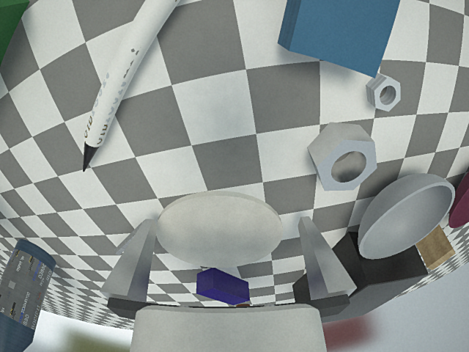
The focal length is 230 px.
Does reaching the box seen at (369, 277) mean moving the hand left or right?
right

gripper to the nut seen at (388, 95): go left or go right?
right

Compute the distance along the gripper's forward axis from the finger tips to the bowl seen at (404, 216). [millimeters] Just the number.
6

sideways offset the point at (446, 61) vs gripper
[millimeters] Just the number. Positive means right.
125

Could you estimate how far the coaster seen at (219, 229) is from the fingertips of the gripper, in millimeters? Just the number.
17

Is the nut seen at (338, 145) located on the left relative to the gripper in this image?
Nope.

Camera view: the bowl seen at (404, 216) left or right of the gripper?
right

